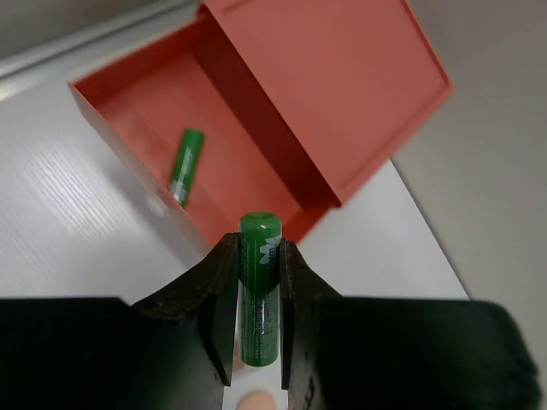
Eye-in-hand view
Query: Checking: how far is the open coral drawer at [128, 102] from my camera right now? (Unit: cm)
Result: 27.3
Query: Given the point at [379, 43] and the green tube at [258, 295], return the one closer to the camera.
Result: green tube at [258, 295]
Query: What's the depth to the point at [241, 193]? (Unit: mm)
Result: 312
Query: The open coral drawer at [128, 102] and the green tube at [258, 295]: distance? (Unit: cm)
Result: 21.4
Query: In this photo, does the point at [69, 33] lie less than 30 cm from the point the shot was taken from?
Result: no
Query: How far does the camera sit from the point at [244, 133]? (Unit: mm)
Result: 317
